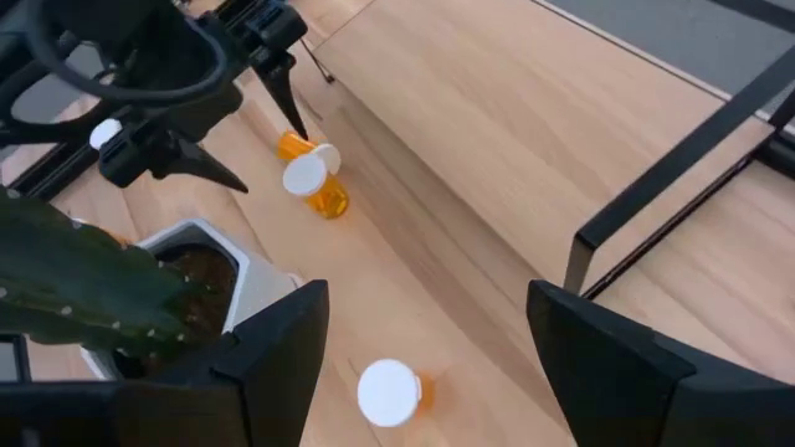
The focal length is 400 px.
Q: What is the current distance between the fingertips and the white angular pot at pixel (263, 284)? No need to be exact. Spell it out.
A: Two hundred twenty-two millimetres
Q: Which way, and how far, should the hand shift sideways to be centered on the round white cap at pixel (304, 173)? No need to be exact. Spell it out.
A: Left by ninety-six millimetres
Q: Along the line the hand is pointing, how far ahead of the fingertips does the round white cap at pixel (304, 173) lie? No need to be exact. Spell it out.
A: Two hundred eighty-five millimetres
